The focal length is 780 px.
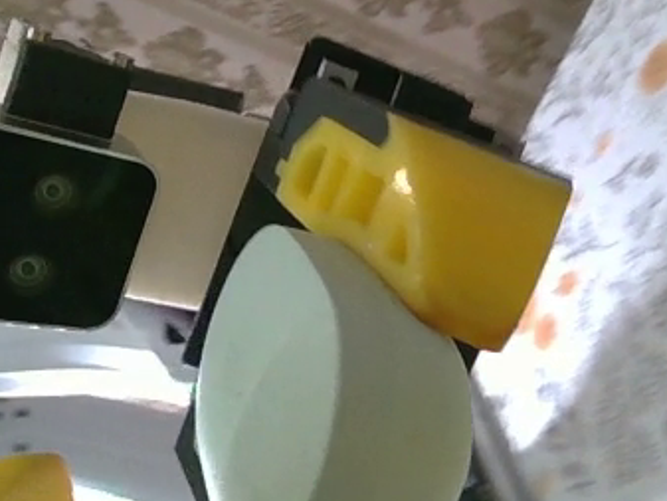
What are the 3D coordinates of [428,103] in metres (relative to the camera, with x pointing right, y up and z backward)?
(0.022, 0.035, -0.180)

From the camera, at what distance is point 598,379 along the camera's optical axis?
46.8cm

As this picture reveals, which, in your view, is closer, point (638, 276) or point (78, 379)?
point (78, 379)

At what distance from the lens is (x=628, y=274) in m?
0.471

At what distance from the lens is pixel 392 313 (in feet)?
0.349

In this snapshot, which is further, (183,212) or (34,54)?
(183,212)

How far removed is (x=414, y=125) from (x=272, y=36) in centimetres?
60.3

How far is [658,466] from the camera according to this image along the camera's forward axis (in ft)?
1.308

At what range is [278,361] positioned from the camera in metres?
0.110

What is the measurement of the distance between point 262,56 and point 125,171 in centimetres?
55.7

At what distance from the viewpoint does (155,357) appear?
0.327 metres

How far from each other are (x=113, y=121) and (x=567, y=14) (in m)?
0.634

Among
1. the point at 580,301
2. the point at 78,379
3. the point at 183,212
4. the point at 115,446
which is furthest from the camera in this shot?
the point at 580,301

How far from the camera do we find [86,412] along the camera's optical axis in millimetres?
426

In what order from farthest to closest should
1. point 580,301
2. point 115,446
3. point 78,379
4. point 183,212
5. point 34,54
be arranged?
point 580,301 → point 115,446 → point 78,379 → point 183,212 → point 34,54

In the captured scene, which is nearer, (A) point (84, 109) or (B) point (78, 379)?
(A) point (84, 109)

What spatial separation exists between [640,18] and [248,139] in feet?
1.505

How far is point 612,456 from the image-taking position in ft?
1.427

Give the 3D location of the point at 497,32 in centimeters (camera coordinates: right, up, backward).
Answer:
(15.6, 20.7, -71.4)

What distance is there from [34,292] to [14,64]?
0.048 metres

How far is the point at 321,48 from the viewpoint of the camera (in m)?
0.183

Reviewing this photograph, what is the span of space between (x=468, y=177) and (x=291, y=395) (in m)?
0.042

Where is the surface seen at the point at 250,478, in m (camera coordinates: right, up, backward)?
(-0.011, -0.030, -0.106)
